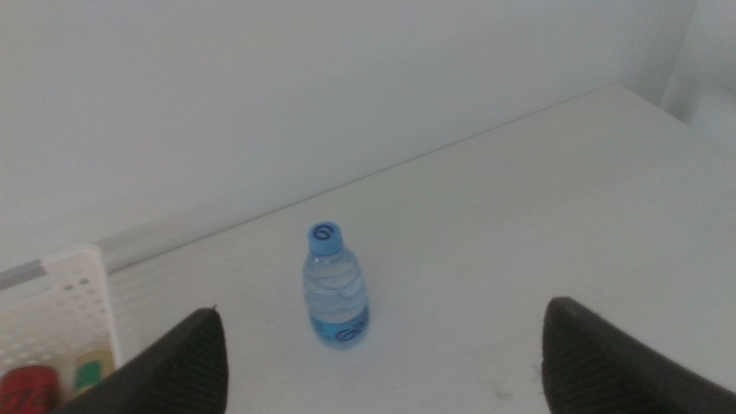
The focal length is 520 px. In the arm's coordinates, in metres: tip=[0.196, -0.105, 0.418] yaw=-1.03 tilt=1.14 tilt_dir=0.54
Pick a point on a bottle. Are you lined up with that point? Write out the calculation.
Bottle: pixel (336, 294)
Spot straight below the gripper: below the picture
Gap right in the picture ≈ -0.040 m
Gap up in the picture ≈ 0.233 m
Picture right, in the arm's axes = (cos(yaw), sin(yaw)) = (cos(-1.03), sin(-1.03)) = (0.515, -0.857)
Picture up, in the arm's axes = (-sin(yaw), cos(yaw)) = (0.857, 0.515)
Move = gap right × picture right + gap up × picture up = -0.040 × (0.515, -0.857) + 0.233 × (0.857, 0.515) = (0.179, 0.154) m
New position = tip + move = (0.196, -0.105) + (0.179, 0.154) = (0.375, 0.049) m
Length of the move = √(0.179² + 0.154²) = 0.236 m
Lined up (within 0.02 m)? 0.236 ≥ 0.02, so no
